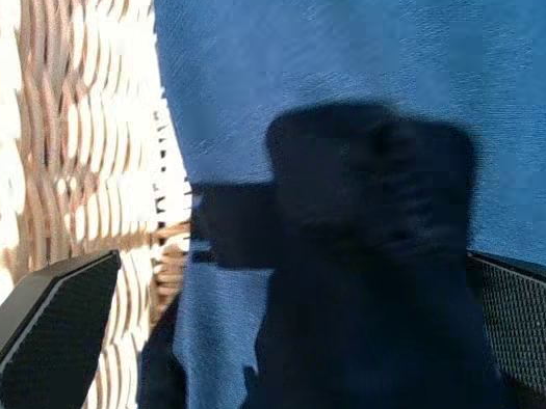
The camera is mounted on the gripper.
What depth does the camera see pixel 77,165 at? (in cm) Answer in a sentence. Looking through the camera, pixel 77,165 is about 11.6 cm away.
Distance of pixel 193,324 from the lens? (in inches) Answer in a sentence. The depth of pixel 193,324 is 3.9 in.
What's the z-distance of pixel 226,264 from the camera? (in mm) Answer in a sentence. Pixel 226,264 sits 100 mm from the camera.
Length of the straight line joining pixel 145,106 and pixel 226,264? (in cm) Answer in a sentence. As the crow flies, pixel 145,106 to pixel 226,264 is 7.1 cm.
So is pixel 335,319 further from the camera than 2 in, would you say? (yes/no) Yes
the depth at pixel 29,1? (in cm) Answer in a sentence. Pixel 29,1 has a depth from the camera of 10.4 cm.
